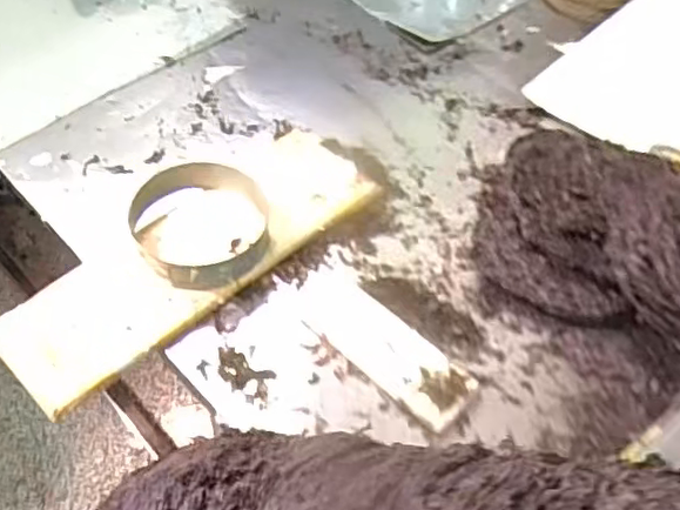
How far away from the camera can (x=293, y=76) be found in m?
1.109

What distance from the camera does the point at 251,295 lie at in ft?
2.770

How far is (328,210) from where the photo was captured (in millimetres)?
926

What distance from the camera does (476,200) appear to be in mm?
968

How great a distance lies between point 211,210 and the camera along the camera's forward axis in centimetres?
89.2

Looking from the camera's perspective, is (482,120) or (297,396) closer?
(297,396)

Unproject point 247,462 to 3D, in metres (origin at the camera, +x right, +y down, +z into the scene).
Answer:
(-0.048, 0.107, 0.358)

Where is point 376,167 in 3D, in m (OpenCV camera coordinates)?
(0.044, -0.118, 0.989)

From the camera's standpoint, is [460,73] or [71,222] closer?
[71,222]

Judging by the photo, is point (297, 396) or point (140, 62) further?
point (140, 62)

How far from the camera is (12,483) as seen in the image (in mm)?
1287

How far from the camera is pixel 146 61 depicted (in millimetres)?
1115

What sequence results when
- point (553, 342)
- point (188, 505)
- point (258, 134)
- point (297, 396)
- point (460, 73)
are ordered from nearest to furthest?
point (188, 505)
point (297, 396)
point (553, 342)
point (258, 134)
point (460, 73)

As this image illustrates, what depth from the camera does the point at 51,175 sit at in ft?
3.097

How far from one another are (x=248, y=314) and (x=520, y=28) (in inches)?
27.77

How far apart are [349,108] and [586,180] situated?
0.346m

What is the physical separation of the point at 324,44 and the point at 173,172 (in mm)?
392

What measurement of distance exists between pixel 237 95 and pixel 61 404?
0.560 m

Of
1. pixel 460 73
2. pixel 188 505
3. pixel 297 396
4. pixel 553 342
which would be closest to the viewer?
pixel 188 505

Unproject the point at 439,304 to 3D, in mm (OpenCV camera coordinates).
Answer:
(111, 59, 852)

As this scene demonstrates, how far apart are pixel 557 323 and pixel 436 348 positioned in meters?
0.154

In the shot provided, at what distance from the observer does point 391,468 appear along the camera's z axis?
0.315m

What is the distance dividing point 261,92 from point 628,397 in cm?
64.9
